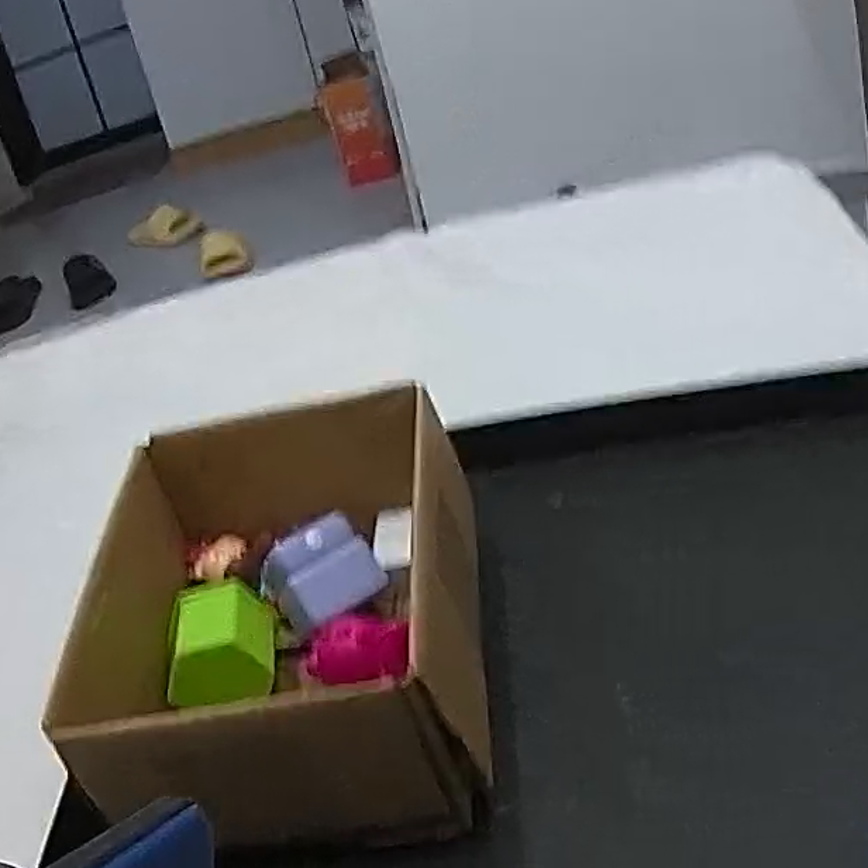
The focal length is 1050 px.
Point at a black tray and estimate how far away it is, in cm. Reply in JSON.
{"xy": [737, 624], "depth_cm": 48.7}
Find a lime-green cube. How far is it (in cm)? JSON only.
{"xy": [220, 631], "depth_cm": 45.6}
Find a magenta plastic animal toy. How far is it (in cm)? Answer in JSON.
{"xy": [354, 650], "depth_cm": 46.3}
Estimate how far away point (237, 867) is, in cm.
43.3
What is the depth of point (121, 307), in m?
2.136
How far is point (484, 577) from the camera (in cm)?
54.8
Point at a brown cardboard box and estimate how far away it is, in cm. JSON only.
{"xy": [385, 765], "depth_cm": 38.3}
